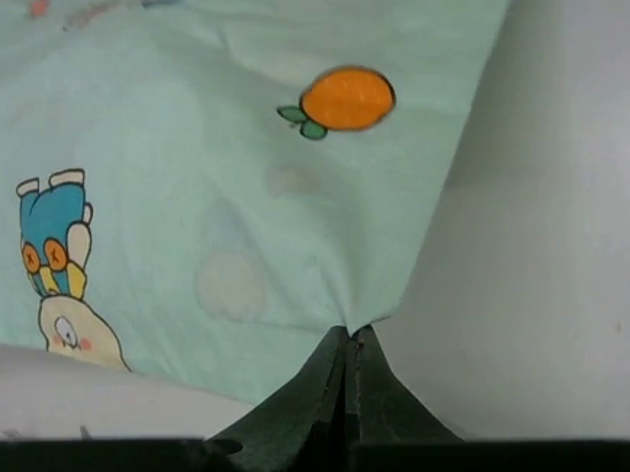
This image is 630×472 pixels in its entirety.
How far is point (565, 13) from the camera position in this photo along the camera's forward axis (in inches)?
11.86

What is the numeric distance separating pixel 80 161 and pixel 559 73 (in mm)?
243

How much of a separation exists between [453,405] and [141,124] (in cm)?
22.1

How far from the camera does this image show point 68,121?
0.889ft

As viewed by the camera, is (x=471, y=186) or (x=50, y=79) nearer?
(x=50, y=79)

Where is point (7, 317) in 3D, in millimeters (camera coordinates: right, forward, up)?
(-151, 296, -41)

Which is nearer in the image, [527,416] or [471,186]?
[527,416]

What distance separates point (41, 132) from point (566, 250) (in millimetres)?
265

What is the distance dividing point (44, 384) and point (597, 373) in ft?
1.617

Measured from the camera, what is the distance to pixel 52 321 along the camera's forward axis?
273mm

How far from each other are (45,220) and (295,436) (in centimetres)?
23.4

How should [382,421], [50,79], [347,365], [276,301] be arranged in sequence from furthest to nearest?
[50,79] > [276,301] > [347,365] > [382,421]

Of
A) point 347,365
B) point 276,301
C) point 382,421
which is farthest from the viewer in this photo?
point 276,301

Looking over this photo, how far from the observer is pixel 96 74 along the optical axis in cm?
26.6

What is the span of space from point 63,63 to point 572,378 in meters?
0.294

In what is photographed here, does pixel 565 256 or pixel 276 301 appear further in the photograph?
pixel 565 256

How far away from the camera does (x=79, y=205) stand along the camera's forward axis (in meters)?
0.262

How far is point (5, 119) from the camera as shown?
302 millimetres

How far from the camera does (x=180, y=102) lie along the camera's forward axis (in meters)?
0.234

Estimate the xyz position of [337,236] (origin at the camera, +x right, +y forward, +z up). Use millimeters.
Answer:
(7, 183, 0)

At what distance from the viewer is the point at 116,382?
497mm

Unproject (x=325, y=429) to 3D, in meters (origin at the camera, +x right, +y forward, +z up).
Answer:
(0.002, 0.081, -0.028)

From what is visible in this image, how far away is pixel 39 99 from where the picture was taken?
0.940ft
